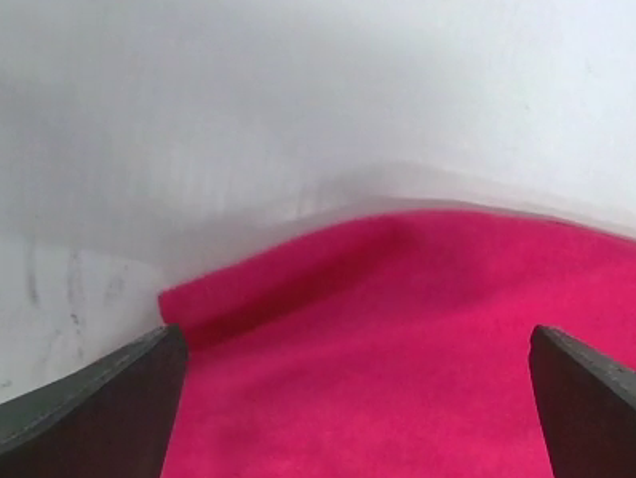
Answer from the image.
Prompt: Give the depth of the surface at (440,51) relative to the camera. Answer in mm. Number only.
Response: 173

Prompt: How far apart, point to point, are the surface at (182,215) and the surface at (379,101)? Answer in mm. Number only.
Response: 61

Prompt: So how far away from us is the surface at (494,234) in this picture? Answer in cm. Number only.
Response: 18.3

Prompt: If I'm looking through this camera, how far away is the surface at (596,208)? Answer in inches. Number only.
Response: 7.5

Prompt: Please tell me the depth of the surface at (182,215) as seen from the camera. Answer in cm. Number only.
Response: 16.7

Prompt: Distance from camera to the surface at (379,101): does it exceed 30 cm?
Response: No

